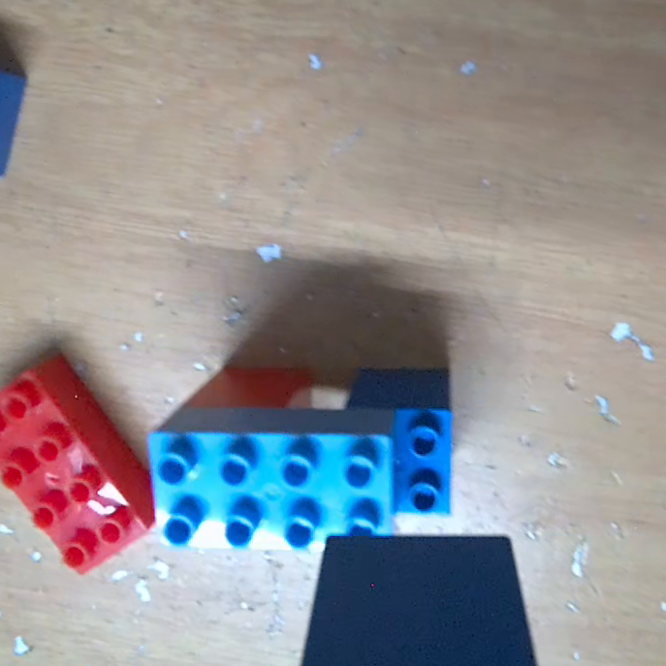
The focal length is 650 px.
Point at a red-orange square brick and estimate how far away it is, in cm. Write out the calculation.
Location: (260, 386)
Opposite edges: (201, 387), (313, 387)
Span in the image = 313 - 201 = 112 px
True span ≈ 3.5 cm
Depth = focal length · true span / span in the image = 650 · 3.5 / 112 = 20.3 cm
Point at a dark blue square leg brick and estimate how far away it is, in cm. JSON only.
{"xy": [423, 467], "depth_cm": 18.7}
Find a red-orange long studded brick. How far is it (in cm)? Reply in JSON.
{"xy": [55, 461], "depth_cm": 21.3}
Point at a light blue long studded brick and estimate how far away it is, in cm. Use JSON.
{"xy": [275, 481], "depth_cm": 16.9}
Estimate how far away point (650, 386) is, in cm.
21.7
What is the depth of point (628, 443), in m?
0.223
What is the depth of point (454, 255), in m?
0.211
